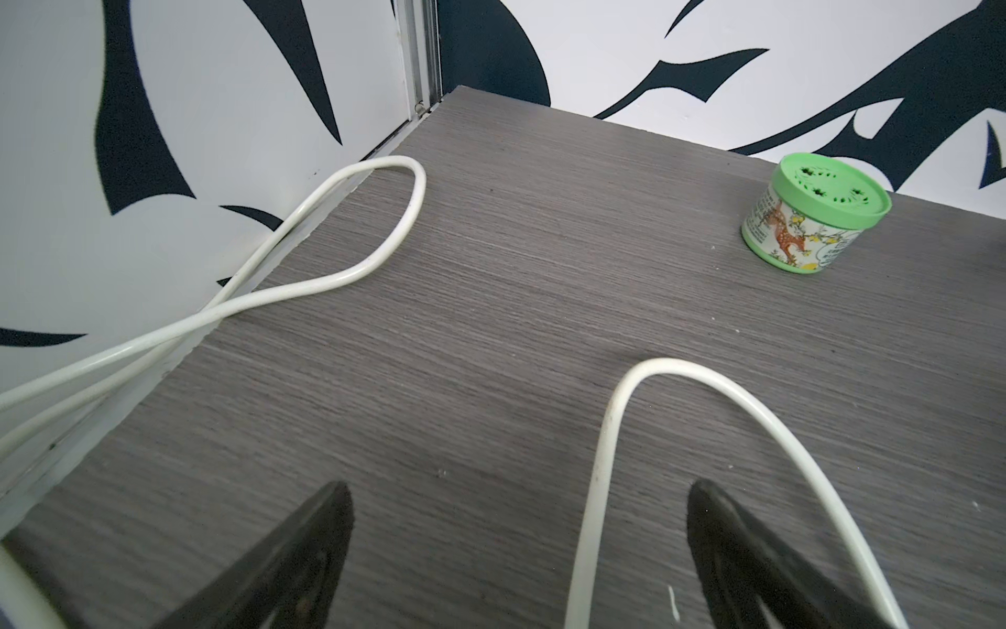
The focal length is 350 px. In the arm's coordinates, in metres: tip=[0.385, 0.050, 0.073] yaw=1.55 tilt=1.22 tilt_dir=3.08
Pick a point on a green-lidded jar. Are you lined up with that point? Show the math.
Green-lidded jar: pixel (822, 202)
Spot straight below the gripper: (498, 545)
Error right in the image ≈ 0.197 m
Error up in the image ≈ 0.165 m
Image right, in the arm's axes = (cos(yaw), sin(yaw)) = (cos(1.55), sin(1.55)) = (0.021, 1.000)
Image up, in the arm's axes = (-sin(yaw), cos(yaw)) = (-1.000, 0.021)
Move = error right × image right + error up × image up = 0.197 × (0.021, 1.000) + 0.165 × (-1.000, 0.021) = (-0.161, 0.200) m
New position = tip + move = (0.385, 0.050) + (-0.161, 0.200) = (0.224, 0.250) m
Distance to move = √((-0.161)² + 0.200²) = 0.257 m
Lined up (within 0.02 m)? 0.257 ≥ 0.02, so no
